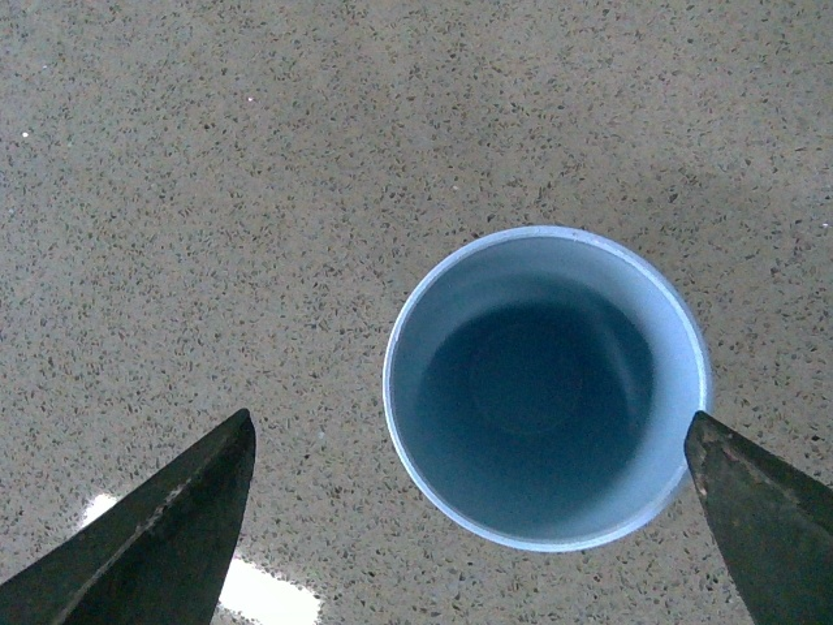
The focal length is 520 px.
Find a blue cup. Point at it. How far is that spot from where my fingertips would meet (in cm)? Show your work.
Where the fingertips would meet: pixel (461, 429), depth ≈ 10.2 cm
Blue cup: pixel (548, 376), depth ≈ 22.4 cm
Ahead = object depth − fingertip depth = 22.4 − 10.2 = 12.2 cm
Right of the fingertips ≈ 4.8 cm
Down from the fingertips ≈ 0.3 cm
Straight-line distance = √(ahead² + right² + down²) = √(12.2² + 4.8² + 0.3²) = 13.1 cm
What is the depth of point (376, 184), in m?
0.250
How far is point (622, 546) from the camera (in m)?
0.211
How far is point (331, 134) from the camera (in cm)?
25.7
